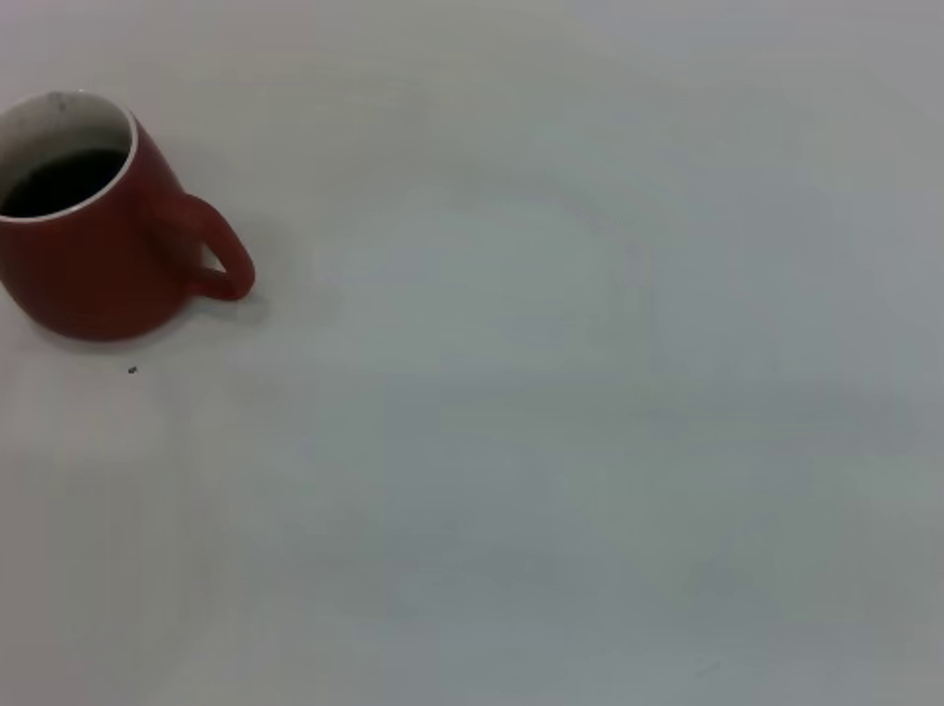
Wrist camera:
How wide is the red cup at x=108, y=267, for grasping purposes? Measure in m. A rough figure will do.
0.09 meters.

How far is the red cup at x=108, y=267 from me, looking through this camera? Measure in m. A rough figure will do.
0.54 meters.

How far away does the handle at x=185, y=212 sit from the point where this was shot? Measure in m. A rough figure will do.
0.53 meters.

